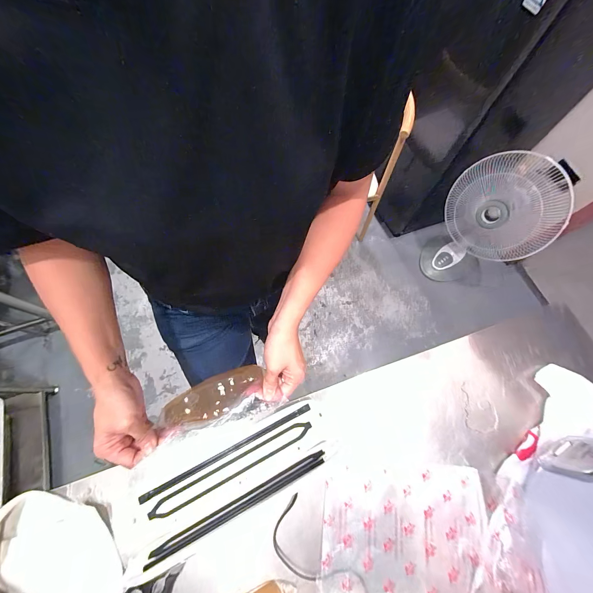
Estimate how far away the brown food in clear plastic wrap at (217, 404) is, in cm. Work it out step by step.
Opposite edges: (155, 430), (264, 371)
Actual size ≈ 18.3 cm
Apparent size = √((264 − 155)² + (430 − 371)²) = 124 px
Focal length ≈ 260 px
Depth = focal length × actual size ÷ apparent size = 260 × 18.3 ÷ 124 = 38.4 cm
